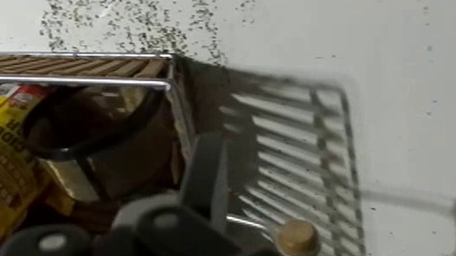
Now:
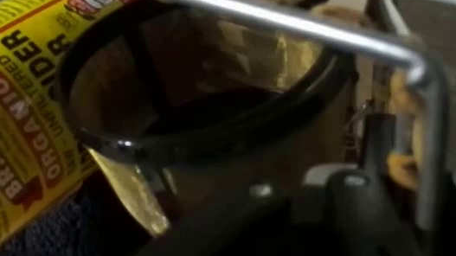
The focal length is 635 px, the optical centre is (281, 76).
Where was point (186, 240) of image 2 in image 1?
on the gripper
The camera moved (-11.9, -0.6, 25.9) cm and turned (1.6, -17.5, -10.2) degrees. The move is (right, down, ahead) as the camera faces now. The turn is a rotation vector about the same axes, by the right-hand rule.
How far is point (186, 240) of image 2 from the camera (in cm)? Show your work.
Match in image 1: it moves with the camera, so can't triangulate
Depth by eye ≈ 10.6 cm
